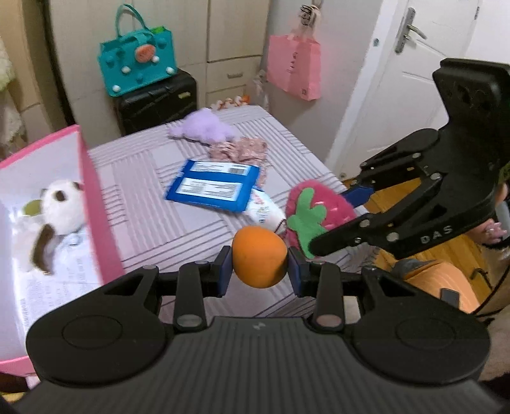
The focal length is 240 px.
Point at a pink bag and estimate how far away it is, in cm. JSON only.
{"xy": [293, 58], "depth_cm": 92.7}
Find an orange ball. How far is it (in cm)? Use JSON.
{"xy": [259, 253], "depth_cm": 14.3}
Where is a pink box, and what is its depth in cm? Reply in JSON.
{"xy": [59, 155], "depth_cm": 26.1}
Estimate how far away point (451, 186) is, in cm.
11.4
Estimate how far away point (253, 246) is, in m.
0.15
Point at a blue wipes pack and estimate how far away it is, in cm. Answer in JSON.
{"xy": [222, 186], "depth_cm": 31.9}
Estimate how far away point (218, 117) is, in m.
0.44
